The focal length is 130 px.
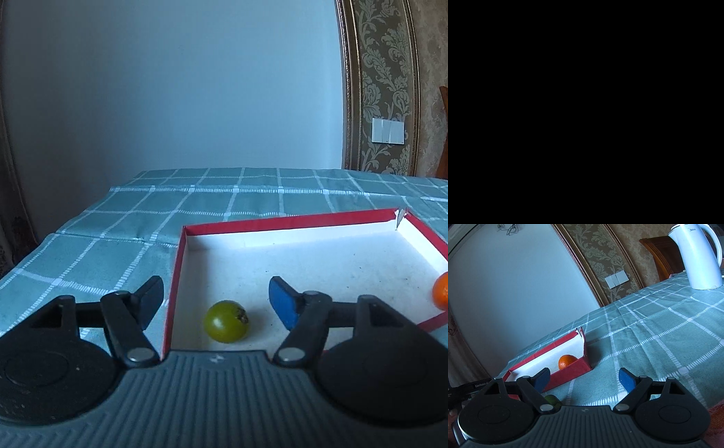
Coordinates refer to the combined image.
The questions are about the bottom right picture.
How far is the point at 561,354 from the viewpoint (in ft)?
1.258

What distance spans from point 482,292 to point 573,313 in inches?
32.44

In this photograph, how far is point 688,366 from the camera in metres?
0.128

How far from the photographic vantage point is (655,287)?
0.541 meters

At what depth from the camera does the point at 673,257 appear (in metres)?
0.781

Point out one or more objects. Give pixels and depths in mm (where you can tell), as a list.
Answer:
- switch plate (616, 279): 846 mm
- white kettle (698, 256)
- green fruit (551, 400)

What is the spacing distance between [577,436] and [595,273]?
0.928 m

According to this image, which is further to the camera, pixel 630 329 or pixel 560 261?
pixel 560 261

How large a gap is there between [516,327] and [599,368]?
0.905 m

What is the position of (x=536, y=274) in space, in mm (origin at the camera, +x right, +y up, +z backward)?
(-359, 484, -828)

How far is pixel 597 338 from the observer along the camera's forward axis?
0.356 meters

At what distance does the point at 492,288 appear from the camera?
0.798 metres

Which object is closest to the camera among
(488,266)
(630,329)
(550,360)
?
(630,329)

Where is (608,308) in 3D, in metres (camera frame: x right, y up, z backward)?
(0.116, 0.148, -0.601)

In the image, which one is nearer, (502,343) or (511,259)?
(511,259)

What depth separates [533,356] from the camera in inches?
16.59

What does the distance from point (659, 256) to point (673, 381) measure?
1.134 meters

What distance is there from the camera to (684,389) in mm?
63
